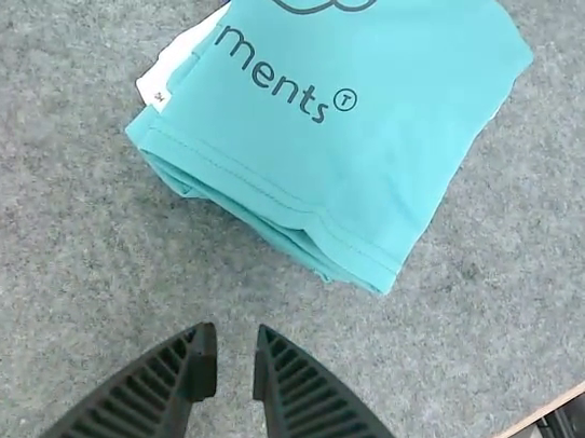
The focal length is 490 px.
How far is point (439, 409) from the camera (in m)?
0.302
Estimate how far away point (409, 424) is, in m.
0.296
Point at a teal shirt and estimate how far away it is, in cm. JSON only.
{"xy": [327, 118], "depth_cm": 23.9}
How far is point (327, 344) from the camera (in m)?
0.291
